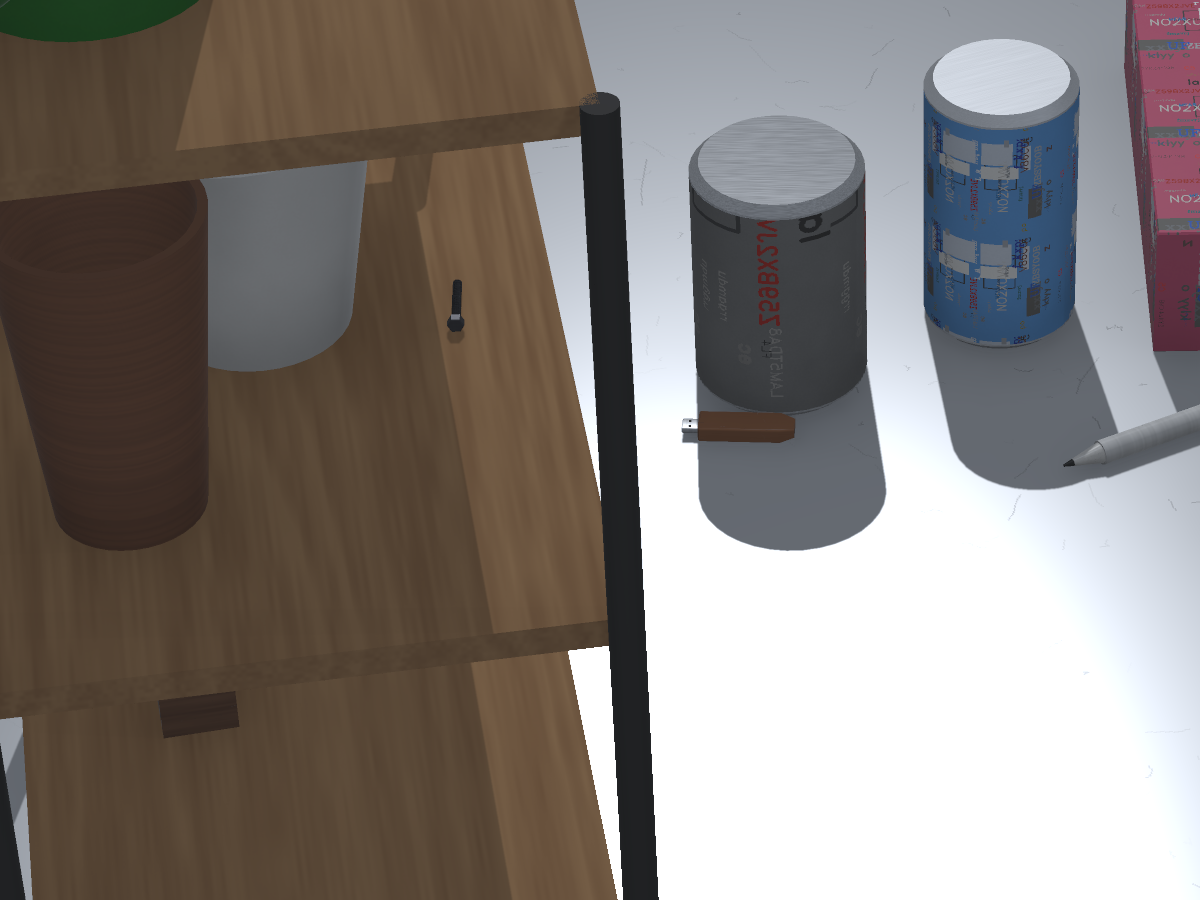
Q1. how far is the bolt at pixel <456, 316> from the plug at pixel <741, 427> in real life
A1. 0.55 metres.

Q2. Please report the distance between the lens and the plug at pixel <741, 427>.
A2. 1.98 metres.

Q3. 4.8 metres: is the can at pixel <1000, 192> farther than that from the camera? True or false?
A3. False.

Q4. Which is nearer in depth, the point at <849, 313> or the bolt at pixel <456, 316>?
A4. The bolt at pixel <456, 316>.

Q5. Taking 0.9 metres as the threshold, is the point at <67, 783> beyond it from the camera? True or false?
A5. True.

